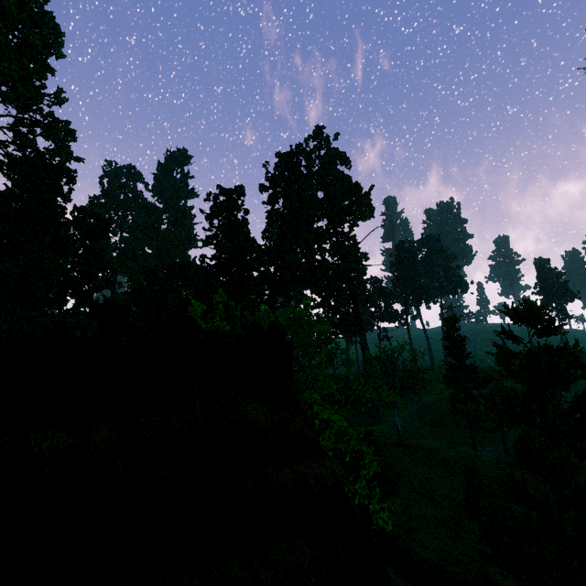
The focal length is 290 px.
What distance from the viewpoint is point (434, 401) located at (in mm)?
43219

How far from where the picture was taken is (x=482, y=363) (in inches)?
2899

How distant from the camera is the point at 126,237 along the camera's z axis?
2628 inches

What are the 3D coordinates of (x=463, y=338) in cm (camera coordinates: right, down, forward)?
(2260, 600, 3878)

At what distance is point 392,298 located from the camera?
71062 mm

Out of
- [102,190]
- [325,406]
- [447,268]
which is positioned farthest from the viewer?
[447,268]

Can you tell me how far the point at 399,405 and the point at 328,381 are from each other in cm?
5212

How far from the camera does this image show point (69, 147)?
31375 mm

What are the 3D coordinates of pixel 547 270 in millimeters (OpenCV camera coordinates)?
(61841, -5460, 71312)

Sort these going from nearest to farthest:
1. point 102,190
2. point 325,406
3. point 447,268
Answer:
point 325,406 → point 102,190 → point 447,268

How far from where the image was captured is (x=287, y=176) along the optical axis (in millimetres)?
45062

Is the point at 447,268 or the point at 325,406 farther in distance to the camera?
the point at 447,268

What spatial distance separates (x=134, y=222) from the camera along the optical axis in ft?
245

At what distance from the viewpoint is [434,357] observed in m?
79.6

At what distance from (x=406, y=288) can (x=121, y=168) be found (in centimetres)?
7652

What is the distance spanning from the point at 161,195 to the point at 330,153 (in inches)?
1778

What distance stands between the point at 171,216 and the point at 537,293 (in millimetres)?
92735

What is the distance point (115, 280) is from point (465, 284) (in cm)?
8401

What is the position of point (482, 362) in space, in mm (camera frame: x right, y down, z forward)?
(47914, 17518, 74250)

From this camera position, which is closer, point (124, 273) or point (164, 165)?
point (124, 273)

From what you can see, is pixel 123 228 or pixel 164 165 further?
pixel 164 165

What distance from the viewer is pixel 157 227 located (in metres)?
67.2

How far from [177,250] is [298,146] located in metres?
37.4
